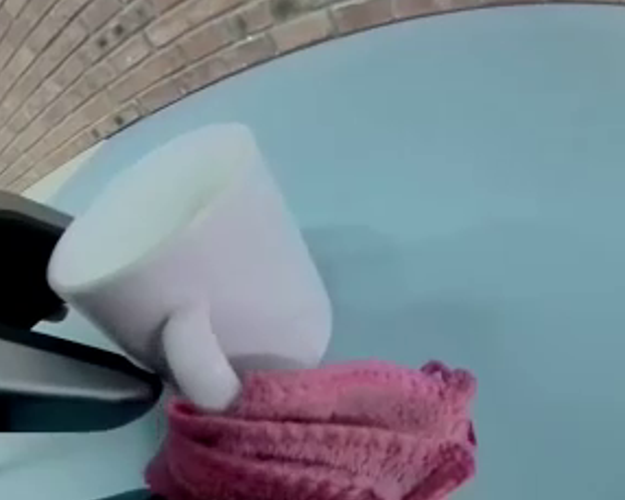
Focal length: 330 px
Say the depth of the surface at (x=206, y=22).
588 mm from the camera.

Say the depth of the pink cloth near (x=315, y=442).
82 mm from the camera.

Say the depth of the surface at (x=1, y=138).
843 mm from the camera.

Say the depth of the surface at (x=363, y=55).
454 mm from the camera.

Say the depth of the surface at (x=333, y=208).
222 mm from the camera.

